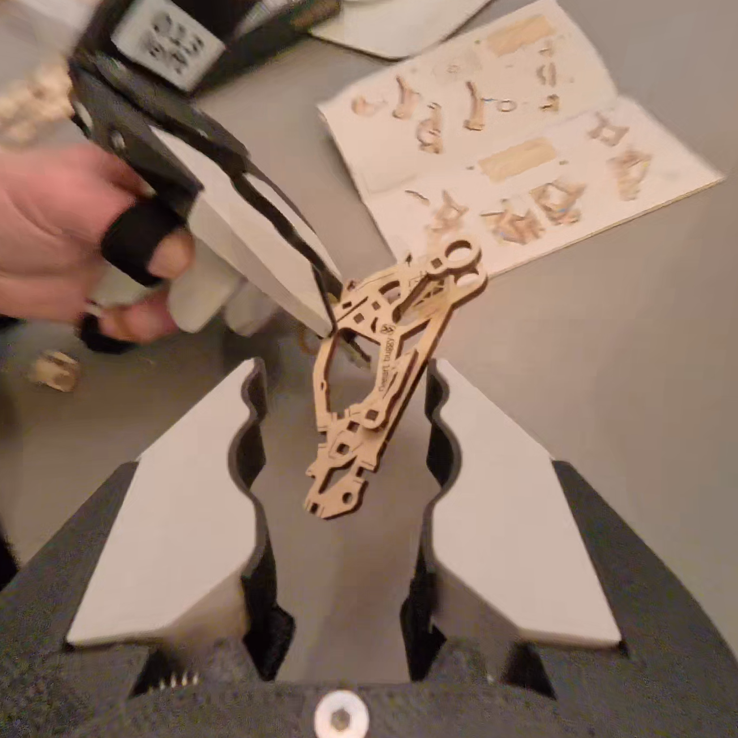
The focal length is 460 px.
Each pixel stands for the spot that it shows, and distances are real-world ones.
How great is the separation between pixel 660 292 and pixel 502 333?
73 millimetres

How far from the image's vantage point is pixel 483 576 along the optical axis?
0.222ft

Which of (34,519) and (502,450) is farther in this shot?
(34,519)

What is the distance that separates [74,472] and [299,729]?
0.774 feet

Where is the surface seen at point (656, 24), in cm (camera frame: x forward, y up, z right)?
(32.5, 21.8, 18.5)

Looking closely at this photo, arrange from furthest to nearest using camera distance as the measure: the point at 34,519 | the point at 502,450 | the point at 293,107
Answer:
1. the point at 293,107
2. the point at 34,519
3. the point at 502,450

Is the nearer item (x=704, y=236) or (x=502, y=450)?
(x=502, y=450)

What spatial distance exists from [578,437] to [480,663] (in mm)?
156

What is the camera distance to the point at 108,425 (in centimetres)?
24.0

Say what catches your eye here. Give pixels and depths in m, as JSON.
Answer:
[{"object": "grey table", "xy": [657, 391], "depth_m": 0.198}, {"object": "printed instruction sheet", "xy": [527, 138], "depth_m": 0.288}]

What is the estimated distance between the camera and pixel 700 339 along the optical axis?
207 millimetres

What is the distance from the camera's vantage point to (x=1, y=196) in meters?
0.184

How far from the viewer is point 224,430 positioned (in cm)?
9.7

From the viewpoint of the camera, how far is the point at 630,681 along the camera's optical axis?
0.055 m

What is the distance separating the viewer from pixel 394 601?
6.76 inches

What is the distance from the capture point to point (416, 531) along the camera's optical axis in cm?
18.4

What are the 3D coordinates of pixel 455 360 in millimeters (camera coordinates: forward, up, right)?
(223, 2, 41)

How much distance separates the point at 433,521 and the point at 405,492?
0.394 ft
